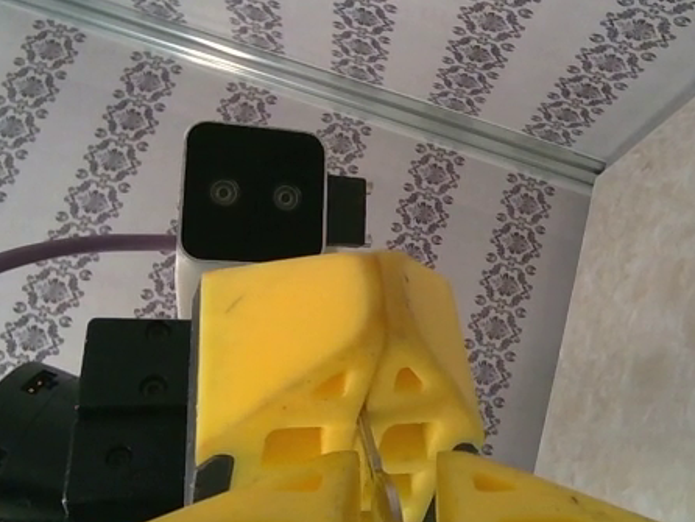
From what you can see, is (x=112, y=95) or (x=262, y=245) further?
(x=112, y=95)

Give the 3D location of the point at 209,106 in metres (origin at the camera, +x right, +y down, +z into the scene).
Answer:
(-0.184, -0.208, 0.837)

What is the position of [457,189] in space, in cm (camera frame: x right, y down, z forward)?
(15.1, -9.8, 82.8)

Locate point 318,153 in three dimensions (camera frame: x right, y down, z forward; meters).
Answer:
(-0.009, -0.033, 0.190)

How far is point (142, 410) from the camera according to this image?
0.152 metres

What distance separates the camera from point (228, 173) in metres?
0.181

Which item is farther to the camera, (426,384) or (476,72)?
(476,72)

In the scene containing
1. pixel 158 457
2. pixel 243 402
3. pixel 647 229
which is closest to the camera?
pixel 243 402

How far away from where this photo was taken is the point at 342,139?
0.837 meters

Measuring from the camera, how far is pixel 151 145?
82.2cm

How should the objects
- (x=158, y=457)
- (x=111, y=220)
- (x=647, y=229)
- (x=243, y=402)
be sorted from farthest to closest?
(x=111, y=220) → (x=647, y=229) → (x=158, y=457) → (x=243, y=402)

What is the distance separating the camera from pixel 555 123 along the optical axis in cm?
76.7

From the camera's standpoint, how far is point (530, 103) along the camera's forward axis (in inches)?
29.20

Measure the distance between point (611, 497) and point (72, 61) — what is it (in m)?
0.825

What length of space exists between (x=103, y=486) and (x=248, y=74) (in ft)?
2.515

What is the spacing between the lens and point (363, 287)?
9.4 cm

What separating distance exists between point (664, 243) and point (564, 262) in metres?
0.269

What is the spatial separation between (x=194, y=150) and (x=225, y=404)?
0.331 ft

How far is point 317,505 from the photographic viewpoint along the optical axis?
0.242 ft

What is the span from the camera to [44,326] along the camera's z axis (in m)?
0.769

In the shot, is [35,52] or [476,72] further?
[35,52]

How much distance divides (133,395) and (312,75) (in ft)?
2.413
